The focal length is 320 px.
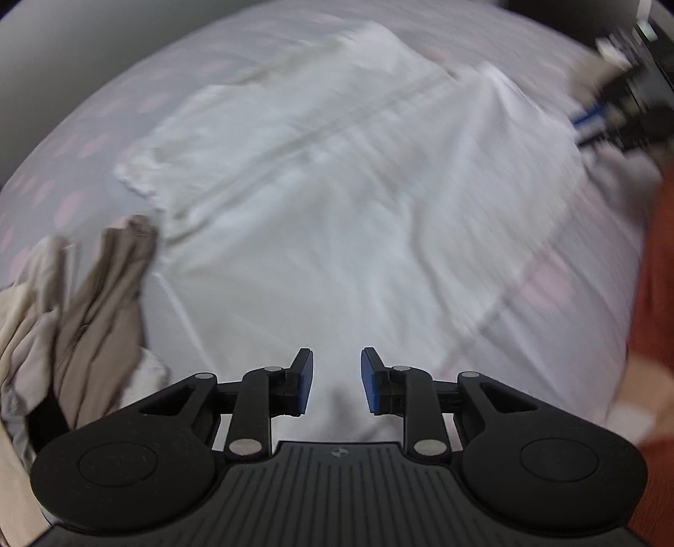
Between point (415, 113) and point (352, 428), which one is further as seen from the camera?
point (415, 113)

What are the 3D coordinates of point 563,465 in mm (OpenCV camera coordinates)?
(46, 39, 42)

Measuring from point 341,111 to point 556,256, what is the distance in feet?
0.893

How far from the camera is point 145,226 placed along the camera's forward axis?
27.9 centimetres

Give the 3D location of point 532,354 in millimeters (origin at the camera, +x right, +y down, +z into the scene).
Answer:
(133, 52, 176)

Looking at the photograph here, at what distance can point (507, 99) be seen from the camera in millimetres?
320

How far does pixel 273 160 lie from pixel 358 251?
0.142 m

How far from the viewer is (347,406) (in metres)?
0.182

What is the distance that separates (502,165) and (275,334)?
0.851ft

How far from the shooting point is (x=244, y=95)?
1.193ft

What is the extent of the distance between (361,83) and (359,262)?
276 mm

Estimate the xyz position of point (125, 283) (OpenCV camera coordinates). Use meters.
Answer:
(-0.213, 0.006, 0.258)

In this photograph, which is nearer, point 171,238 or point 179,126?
point 171,238

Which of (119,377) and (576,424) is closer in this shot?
(576,424)

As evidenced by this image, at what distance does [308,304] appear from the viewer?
8.49 inches

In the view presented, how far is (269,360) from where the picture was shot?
0.201 metres

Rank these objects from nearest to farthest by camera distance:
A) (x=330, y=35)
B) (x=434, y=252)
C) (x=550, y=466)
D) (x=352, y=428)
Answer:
(x=550, y=466), (x=352, y=428), (x=434, y=252), (x=330, y=35)

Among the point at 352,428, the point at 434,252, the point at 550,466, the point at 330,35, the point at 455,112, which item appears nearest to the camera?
the point at 550,466

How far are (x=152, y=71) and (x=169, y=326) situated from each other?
29.27 inches

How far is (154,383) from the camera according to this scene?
0.213 m

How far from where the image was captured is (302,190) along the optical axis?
0.268m

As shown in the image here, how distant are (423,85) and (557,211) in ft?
0.781

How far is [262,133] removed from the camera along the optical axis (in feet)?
1.040
